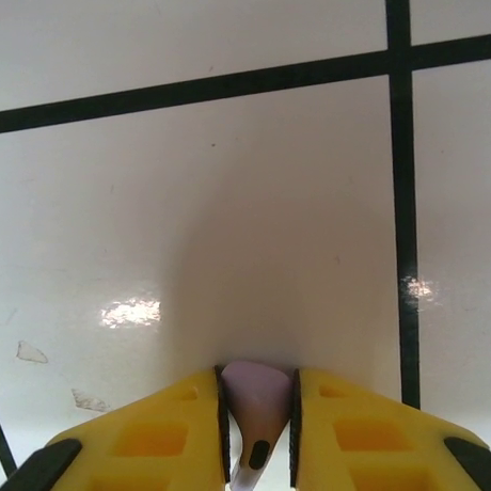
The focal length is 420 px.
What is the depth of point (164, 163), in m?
0.080
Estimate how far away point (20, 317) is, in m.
0.092
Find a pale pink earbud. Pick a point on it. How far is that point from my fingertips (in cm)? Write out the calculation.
Where the fingertips would meet: at (259, 394), depth ≈ 9.3 cm
Pale pink earbud: at (253, 393), depth ≈ 9.0 cm
Ahead = object depth - fingertip depth = 9.0 - 9.3 = -0.3 cm
Right of the fingertips ≈ -0.1 cm
Down from the fingertips ≈ -0.1 cm
Total distance = √(ahead² + right² + down²) = √((-0.3)² + (-0.1)² + (-0.1)²) = 0.3 cm
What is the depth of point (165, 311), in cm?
8.9
